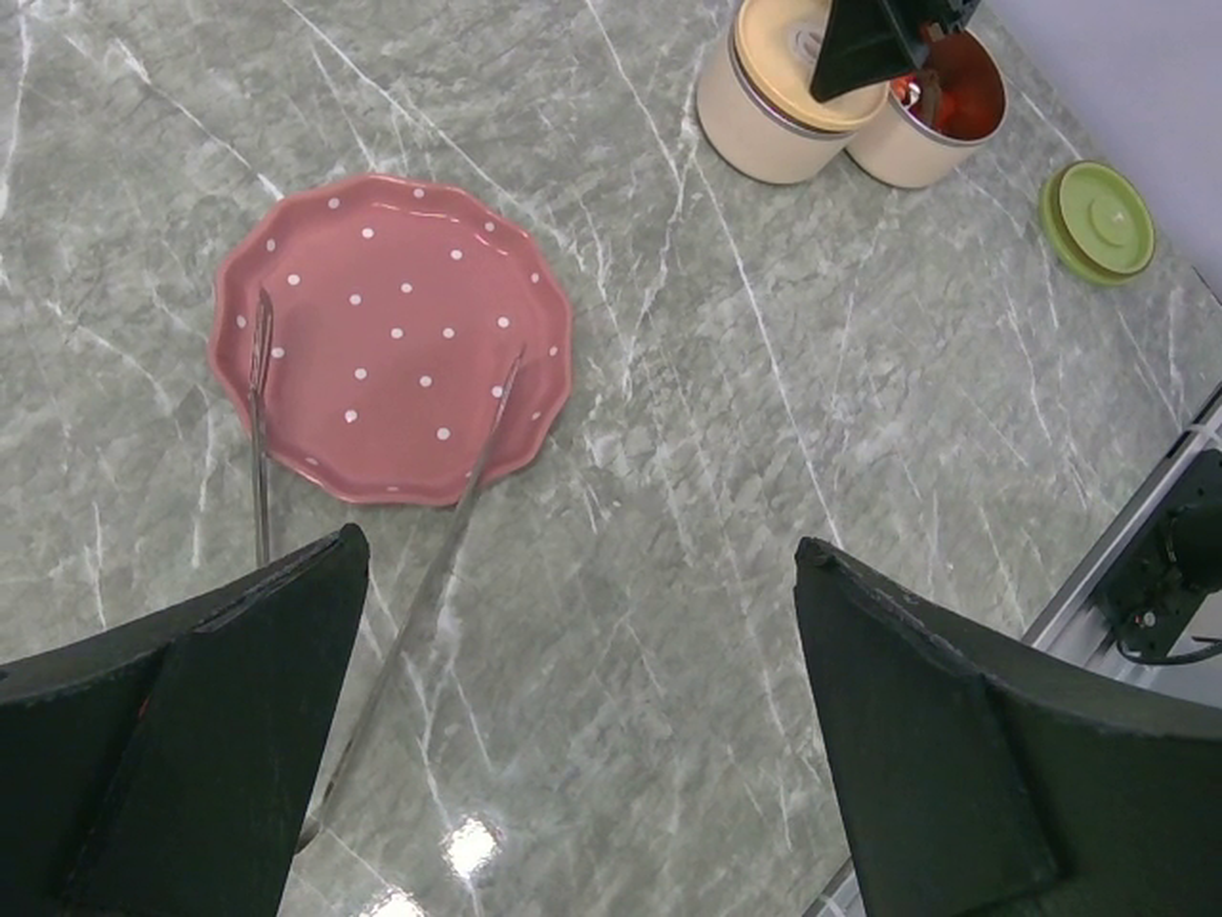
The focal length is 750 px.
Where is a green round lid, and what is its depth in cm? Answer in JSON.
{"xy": [1104, 214], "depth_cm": 63.4}
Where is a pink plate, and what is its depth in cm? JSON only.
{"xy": [409, 295], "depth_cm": 43.5}
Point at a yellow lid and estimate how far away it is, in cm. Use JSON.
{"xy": [778, 33], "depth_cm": 49.2}
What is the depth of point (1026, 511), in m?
0.551
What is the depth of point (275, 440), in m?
0.392
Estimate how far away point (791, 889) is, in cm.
43.3
